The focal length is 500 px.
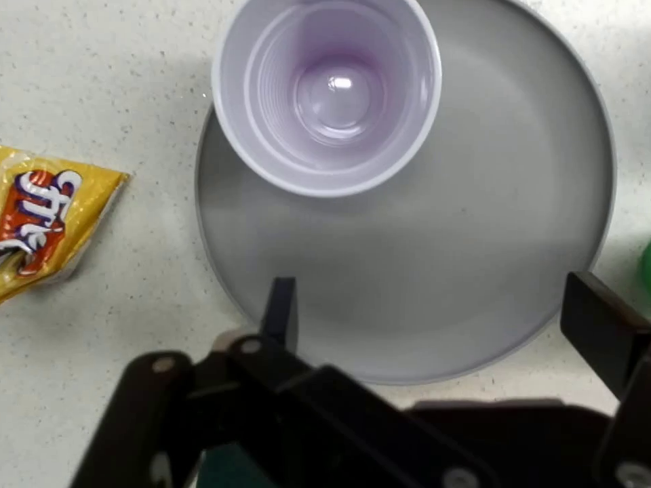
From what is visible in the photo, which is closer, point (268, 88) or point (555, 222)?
point (268, 88)

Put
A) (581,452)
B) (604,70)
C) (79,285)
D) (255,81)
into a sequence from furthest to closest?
(79,285), (604,70), (255,81), (581,452)

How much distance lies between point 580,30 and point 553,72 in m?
0.03

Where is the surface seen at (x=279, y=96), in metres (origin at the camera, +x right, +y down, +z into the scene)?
(-0.025, -0.080, 0.270)

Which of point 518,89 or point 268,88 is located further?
point 518,89

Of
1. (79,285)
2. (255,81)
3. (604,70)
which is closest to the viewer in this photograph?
(255,81)

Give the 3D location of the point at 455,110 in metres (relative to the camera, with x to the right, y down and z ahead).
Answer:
(0.082, -0.084, 0.310)

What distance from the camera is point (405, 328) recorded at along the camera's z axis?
34.7 centimetres

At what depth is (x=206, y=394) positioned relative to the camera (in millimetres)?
111

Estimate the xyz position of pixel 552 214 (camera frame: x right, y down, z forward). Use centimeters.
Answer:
(14.8, -1.9, 32.2)

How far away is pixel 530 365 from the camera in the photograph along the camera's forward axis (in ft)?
1.16

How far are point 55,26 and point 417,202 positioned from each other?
25.5 cm

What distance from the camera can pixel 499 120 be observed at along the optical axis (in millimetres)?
310

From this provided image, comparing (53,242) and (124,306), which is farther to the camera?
(124,306)

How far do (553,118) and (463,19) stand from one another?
0.08 m

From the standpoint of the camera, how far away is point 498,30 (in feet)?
0.98

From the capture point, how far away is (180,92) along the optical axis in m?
0.32

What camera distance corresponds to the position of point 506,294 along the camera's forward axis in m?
0.34

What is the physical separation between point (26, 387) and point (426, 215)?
321mm

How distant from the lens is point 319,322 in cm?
35.0

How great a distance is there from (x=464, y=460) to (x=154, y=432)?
5.4cm

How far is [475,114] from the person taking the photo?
1.017ft

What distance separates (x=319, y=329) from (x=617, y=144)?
0.23 meters
